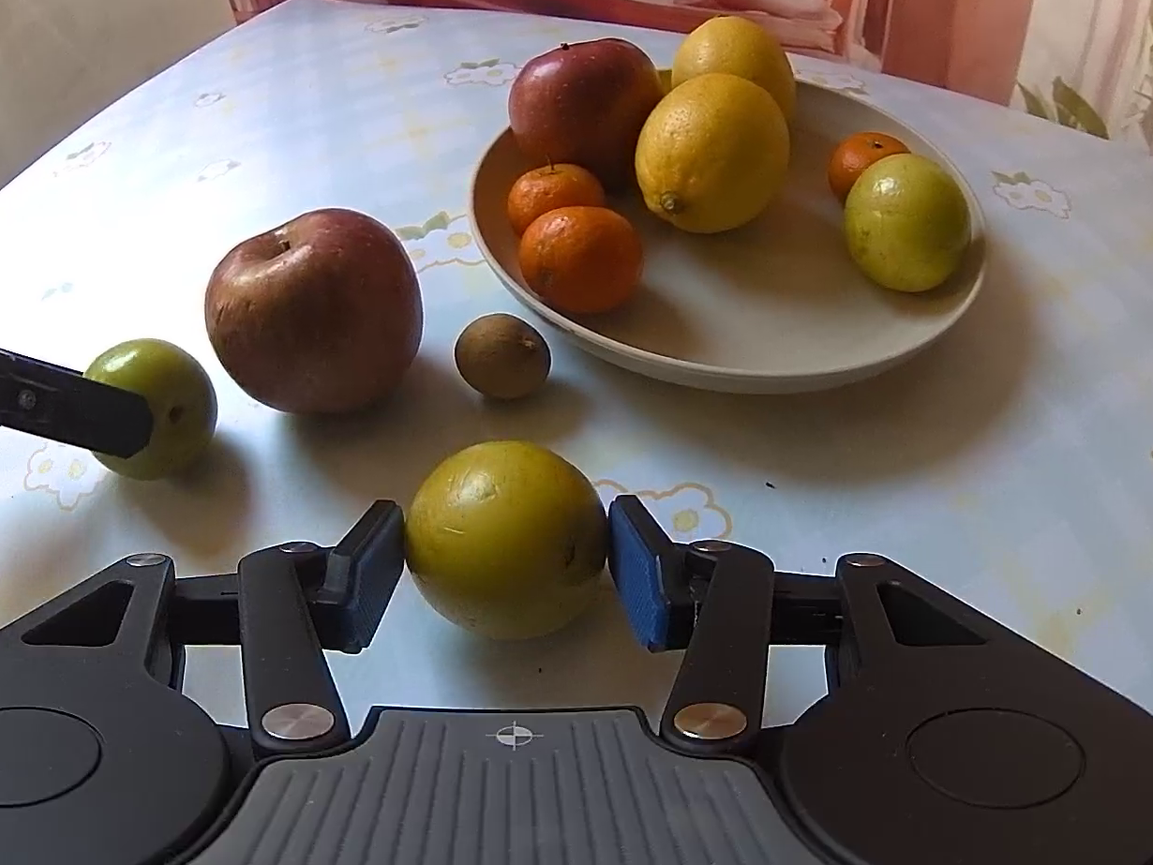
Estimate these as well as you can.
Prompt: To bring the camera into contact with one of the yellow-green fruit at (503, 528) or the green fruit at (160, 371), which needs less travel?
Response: the yellow-green fruit

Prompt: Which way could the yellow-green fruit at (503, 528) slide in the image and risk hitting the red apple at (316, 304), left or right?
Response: left

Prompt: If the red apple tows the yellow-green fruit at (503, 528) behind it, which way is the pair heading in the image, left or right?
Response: left

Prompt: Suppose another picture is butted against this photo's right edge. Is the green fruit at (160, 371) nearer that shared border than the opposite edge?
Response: no

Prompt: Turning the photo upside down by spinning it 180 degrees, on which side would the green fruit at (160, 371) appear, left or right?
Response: right

